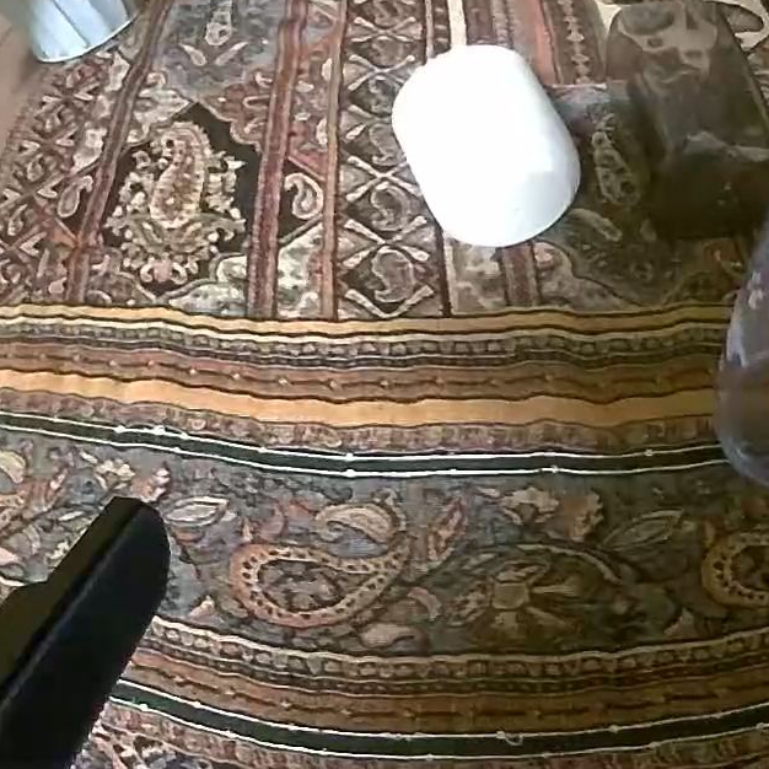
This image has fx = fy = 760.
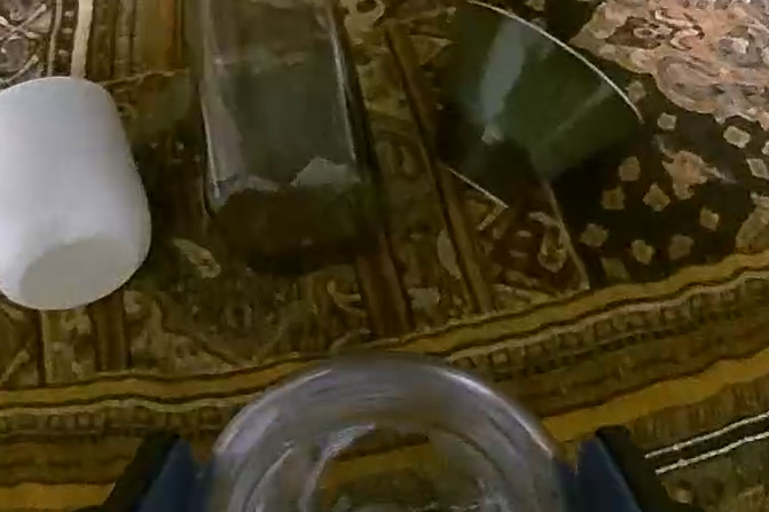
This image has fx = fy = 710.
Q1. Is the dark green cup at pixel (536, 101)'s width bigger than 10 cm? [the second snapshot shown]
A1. no

